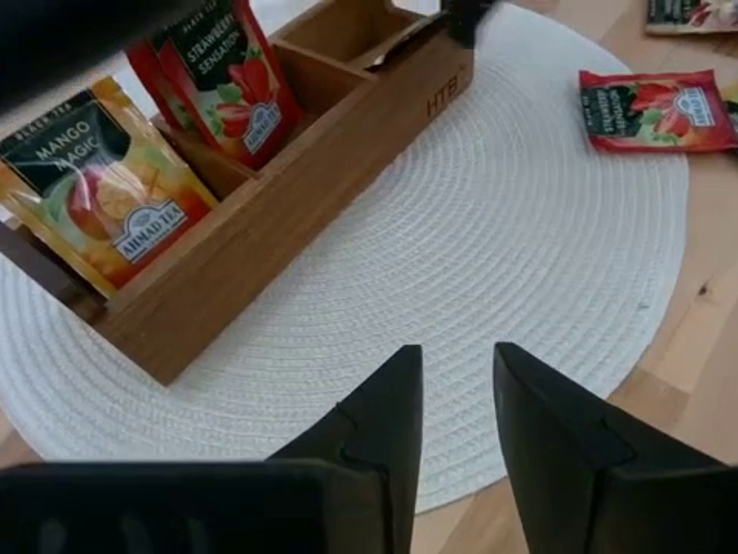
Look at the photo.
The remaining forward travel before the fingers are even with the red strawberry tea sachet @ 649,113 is 0.193 metres.
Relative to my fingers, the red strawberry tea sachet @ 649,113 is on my right.
